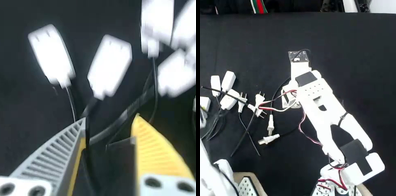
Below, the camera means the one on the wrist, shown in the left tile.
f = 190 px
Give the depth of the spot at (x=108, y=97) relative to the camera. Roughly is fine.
21 cm.
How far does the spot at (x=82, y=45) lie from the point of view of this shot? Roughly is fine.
21 cm.
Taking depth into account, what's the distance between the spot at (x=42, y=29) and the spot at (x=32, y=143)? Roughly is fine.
13 cm.
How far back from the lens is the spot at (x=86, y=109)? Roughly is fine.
21 cm.
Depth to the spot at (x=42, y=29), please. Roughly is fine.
21 cm.
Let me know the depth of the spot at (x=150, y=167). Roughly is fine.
9 cm.
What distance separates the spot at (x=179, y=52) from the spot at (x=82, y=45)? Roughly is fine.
10 cm.
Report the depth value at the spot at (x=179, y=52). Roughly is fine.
19 cm.
